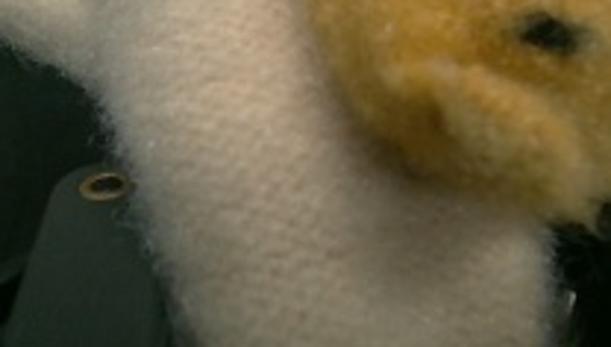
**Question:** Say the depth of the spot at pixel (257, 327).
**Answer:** 2.7 in.

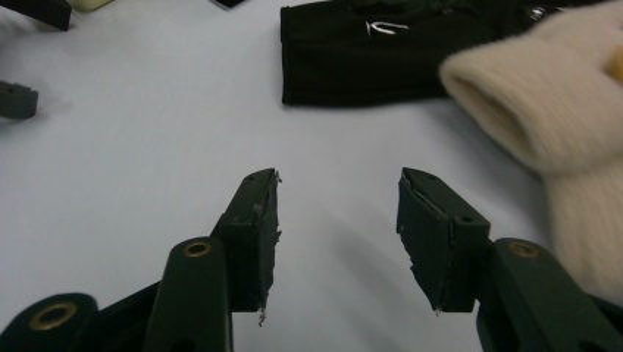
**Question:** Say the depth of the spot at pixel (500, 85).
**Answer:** 5.4 in.

